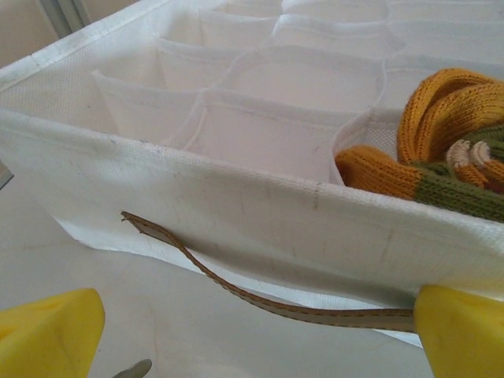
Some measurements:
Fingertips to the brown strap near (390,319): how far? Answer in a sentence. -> The fingertips are 44 mm from the brown strap near (390,319).
